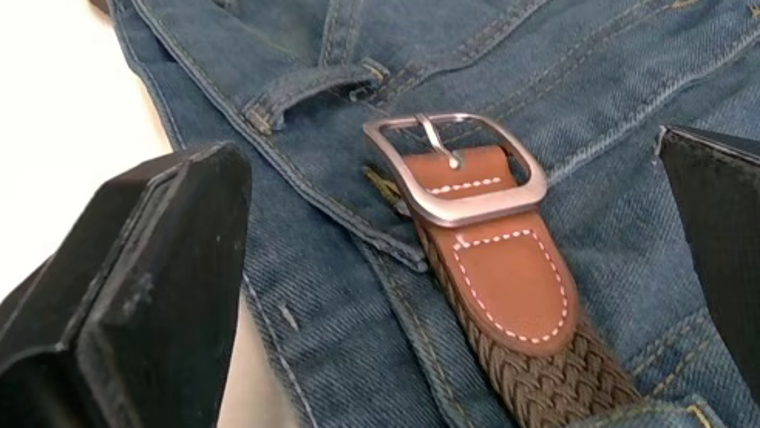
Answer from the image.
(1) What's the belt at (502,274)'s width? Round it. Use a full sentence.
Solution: The belt at (502,274) has a width of 1 inch.
